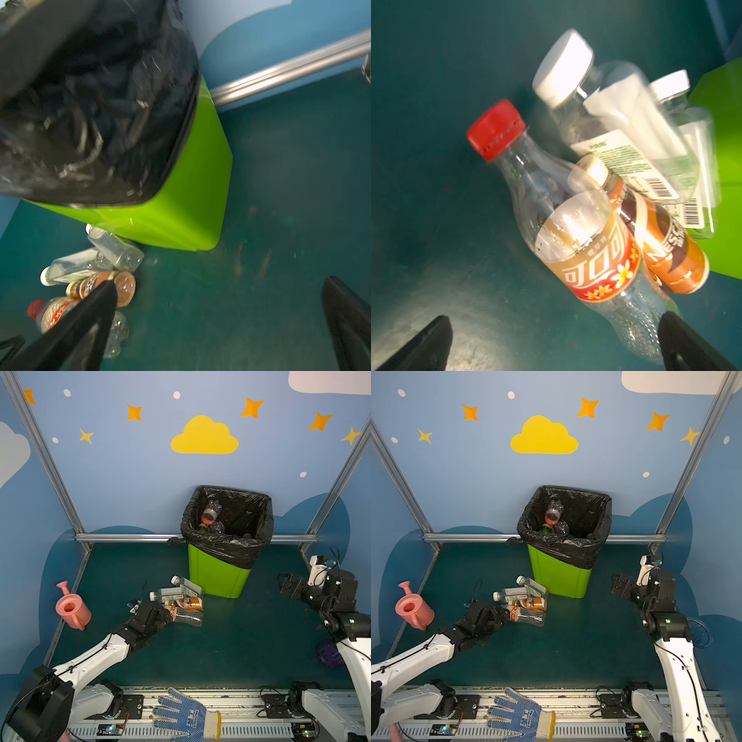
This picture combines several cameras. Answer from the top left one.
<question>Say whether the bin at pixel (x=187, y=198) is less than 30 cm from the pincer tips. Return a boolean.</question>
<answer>True</answer>
